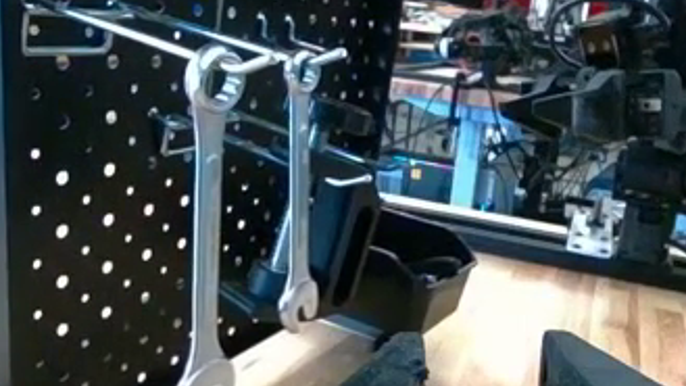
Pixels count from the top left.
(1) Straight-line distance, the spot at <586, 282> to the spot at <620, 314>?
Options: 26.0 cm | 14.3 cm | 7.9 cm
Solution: 7.9 cm
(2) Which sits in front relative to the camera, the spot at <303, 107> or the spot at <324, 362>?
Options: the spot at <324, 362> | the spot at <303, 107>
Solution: the spot at <303, 107>
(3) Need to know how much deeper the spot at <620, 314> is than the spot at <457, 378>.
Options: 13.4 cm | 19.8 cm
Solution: 13.4 cm
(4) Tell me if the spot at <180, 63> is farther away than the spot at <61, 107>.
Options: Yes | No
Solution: Yes
